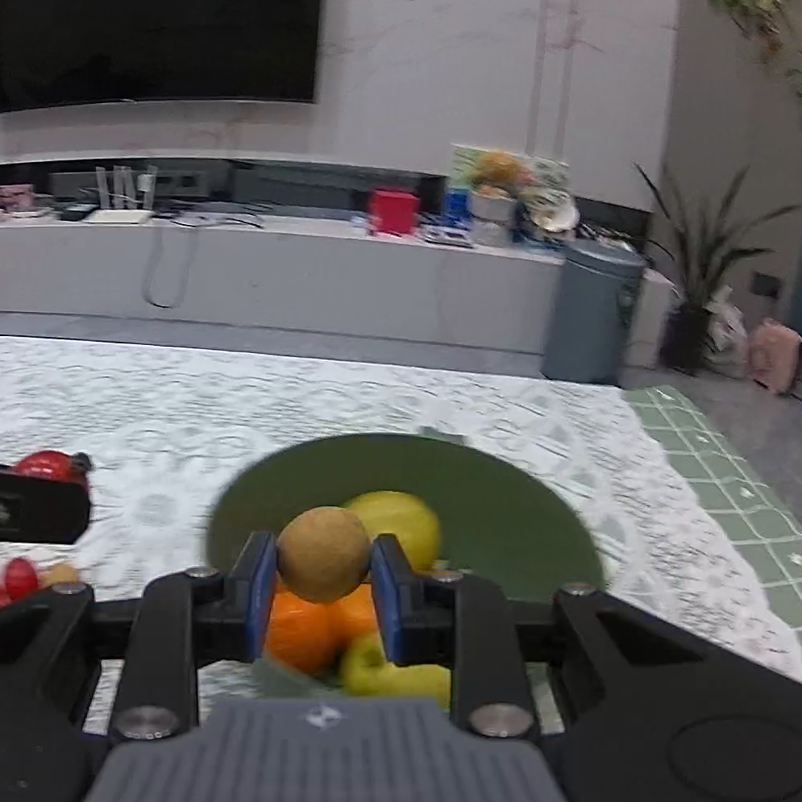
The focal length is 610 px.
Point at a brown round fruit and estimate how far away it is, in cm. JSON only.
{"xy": [322, 554], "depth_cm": 13.4}
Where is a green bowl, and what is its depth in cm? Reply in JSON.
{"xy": [496, 500], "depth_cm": 34.7}
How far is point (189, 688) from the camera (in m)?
0.062
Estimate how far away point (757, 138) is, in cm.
164.0
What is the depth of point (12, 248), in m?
1.777
